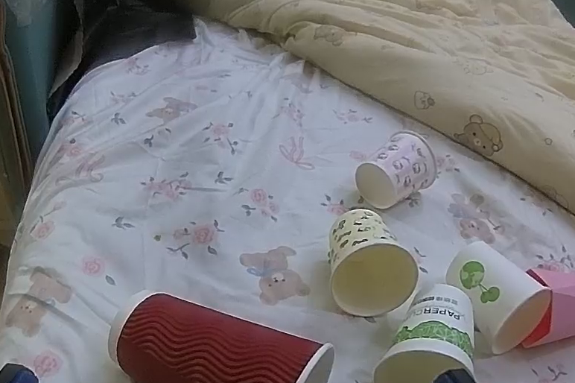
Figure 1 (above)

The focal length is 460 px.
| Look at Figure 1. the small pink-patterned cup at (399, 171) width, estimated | 2.3 inches |
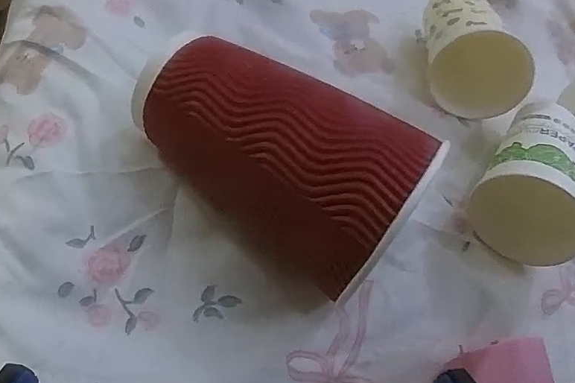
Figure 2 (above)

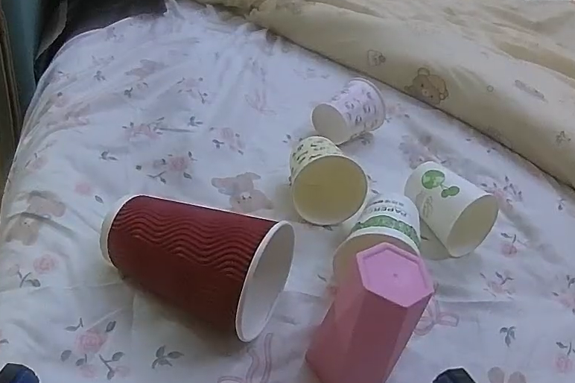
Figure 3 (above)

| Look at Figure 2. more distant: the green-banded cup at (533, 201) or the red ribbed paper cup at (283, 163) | the green-banded cup |
